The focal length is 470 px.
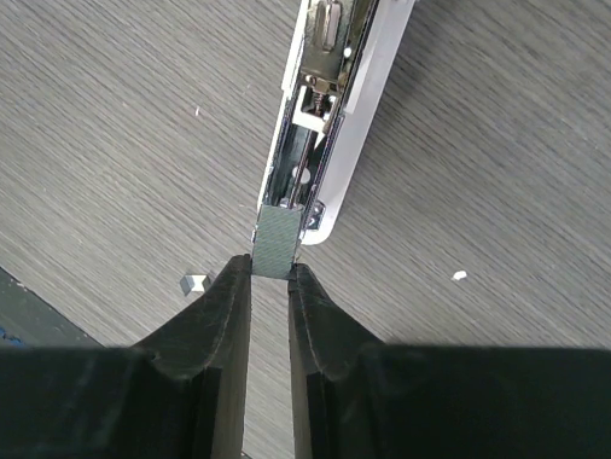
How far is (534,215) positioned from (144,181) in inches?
5.90

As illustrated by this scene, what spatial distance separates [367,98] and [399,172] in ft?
0.094

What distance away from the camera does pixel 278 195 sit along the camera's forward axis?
0.458 feet

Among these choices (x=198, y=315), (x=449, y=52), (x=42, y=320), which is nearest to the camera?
(x=198, y=315)

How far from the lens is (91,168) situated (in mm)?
205

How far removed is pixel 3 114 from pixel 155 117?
0.272 ft

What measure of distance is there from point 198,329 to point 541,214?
4.64 inches

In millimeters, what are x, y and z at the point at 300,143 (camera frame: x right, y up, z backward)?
(-2, 25, -134)

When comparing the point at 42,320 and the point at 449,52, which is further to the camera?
the point at 42,320

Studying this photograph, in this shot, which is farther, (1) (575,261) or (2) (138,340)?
(2) (138,340)

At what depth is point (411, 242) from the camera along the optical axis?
17.5 centimetres

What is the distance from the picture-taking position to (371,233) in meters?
0.178

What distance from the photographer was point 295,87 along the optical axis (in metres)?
0.124

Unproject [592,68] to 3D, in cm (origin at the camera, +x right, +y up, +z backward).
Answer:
(7.7, 4.3, -12.9)

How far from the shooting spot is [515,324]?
180mm

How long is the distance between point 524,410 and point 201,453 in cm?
4.3

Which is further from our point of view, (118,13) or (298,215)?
(118,13)

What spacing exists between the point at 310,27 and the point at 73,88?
125mm

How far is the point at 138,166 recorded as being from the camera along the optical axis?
0.196 m

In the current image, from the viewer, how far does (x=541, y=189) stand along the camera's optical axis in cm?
15.0

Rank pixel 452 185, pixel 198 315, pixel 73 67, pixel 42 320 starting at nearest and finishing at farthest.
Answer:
pixel 198 315
pixel 452 185
pixel 73 67
pixel 42 320

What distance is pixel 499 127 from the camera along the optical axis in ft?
0.472

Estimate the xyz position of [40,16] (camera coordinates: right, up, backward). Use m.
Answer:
(-0.101, 0.081, -0.171)
